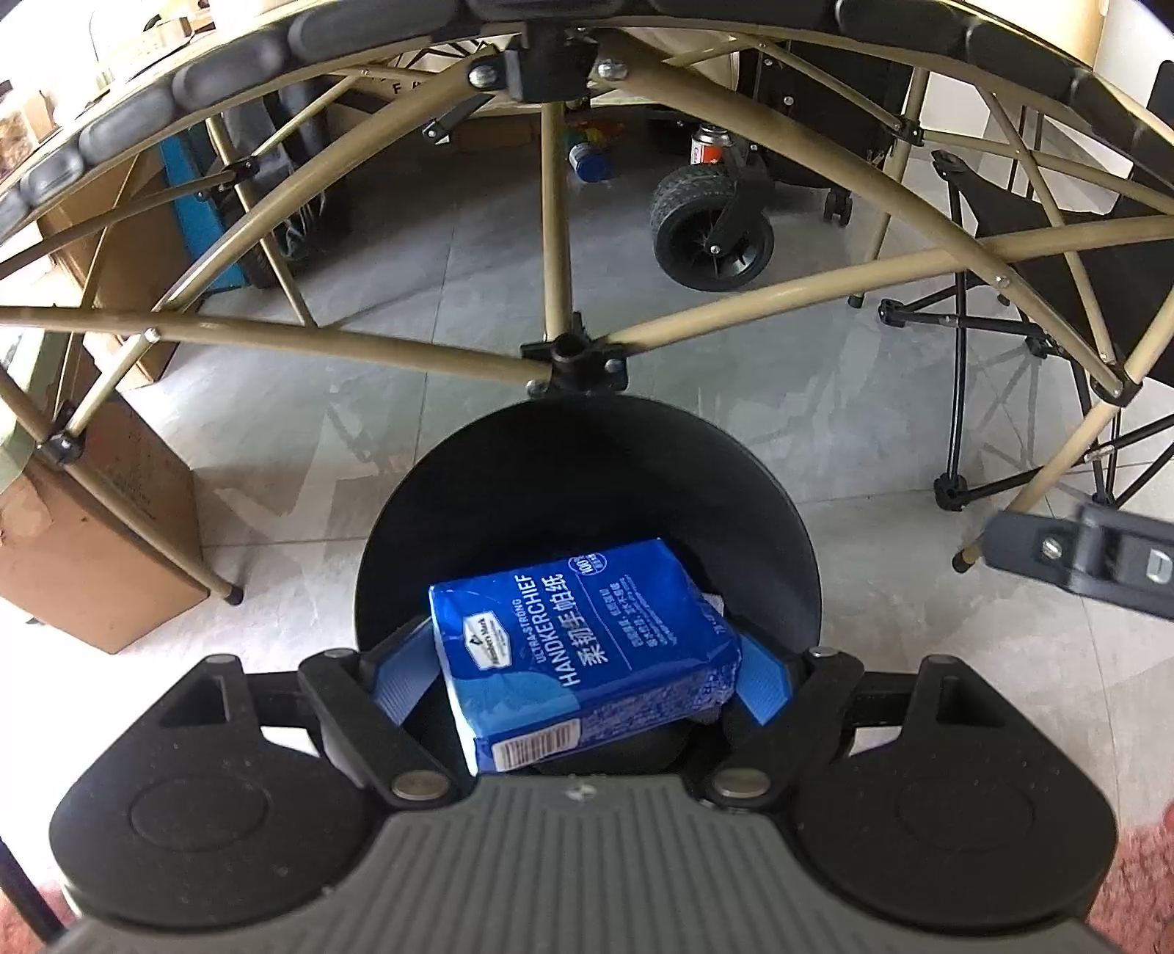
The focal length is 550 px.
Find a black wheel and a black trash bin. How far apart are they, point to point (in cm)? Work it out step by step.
Black wheel: at (712, 228), depth ≈ 64.0 cm
Black trash bin: at (588, 470), depth ≈ 33.7 cm
Difference across the image ≈ 36.5 cm
Depth difference = 64.0 − 33.7 = 30.3 cm
Straight-line distance = √(difference across the image² + depth difference²) = √(36.5² + 30.3²) = 47.4 cm
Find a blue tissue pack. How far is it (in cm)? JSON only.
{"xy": [580, 650], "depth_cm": 12.2}
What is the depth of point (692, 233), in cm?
67.6
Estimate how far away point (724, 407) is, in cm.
63.4
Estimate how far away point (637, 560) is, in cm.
14.7
